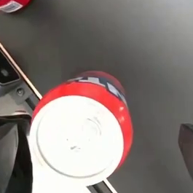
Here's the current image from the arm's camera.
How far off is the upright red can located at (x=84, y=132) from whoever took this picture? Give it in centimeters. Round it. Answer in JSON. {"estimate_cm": 13}
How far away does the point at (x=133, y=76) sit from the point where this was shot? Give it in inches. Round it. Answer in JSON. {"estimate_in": 10}
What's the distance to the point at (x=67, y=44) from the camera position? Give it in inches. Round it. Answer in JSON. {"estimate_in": 10}
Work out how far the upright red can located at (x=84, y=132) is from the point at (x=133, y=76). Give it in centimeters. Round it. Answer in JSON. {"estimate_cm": 13}
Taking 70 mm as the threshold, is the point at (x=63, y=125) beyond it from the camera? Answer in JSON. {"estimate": true}
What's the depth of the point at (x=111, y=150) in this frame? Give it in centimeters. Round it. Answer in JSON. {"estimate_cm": 13}
